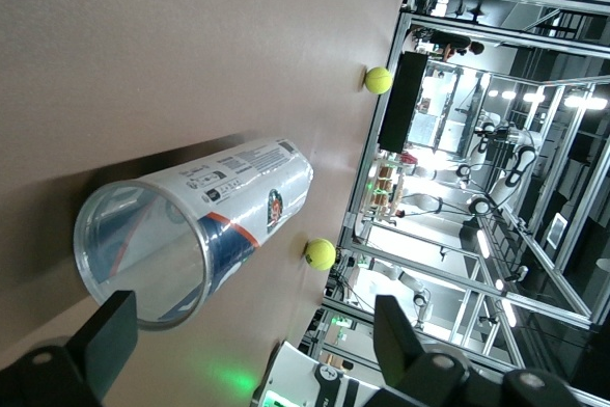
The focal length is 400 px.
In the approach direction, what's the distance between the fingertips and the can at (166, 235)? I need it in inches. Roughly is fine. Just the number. 4
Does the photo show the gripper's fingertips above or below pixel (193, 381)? above
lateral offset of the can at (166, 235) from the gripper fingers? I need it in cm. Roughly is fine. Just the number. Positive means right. -6
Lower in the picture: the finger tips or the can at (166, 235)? the finger tips
